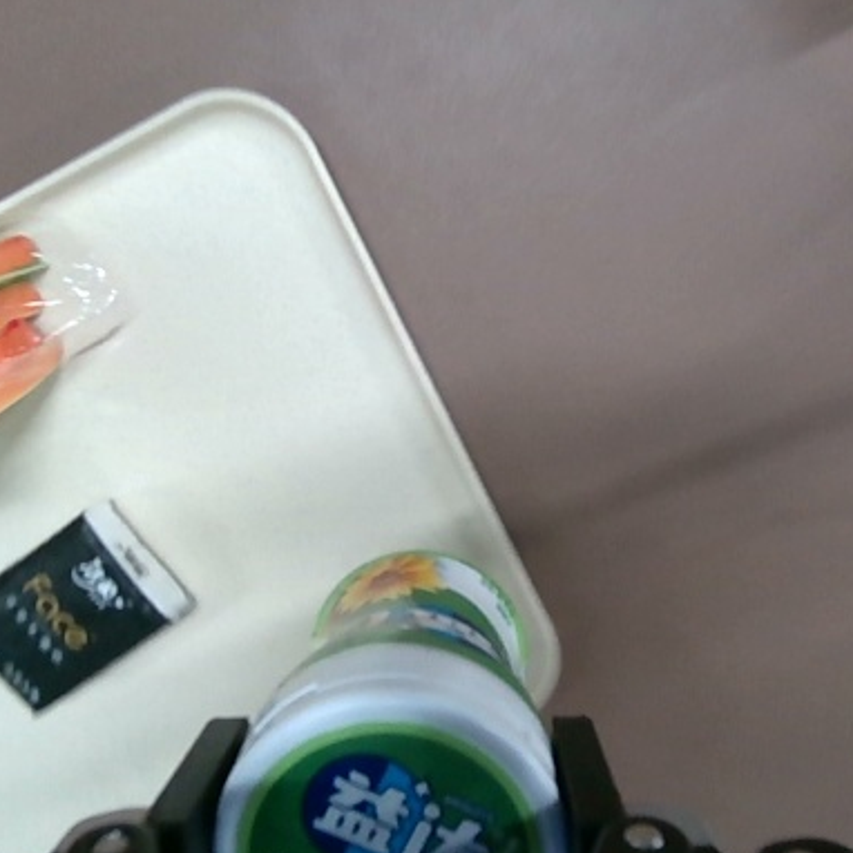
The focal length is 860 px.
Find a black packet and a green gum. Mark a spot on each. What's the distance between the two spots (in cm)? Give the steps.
Black packet: pixel (72, 604), depth ≈ 32.5 cm
Green gum: pixel (396, 811), depth ≈ 12.6 cm
Difference in the image plane ≈ 13.8 cm
Depth difference = 32.5 − 12.6 = 19.9 cm
Straight-line distance = √(difference in the image plane² + depth difference²) = √(13.8² + 19.9²) = 24.2 cm
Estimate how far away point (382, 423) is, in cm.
32.9
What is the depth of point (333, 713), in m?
0.13
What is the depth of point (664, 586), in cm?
34.5
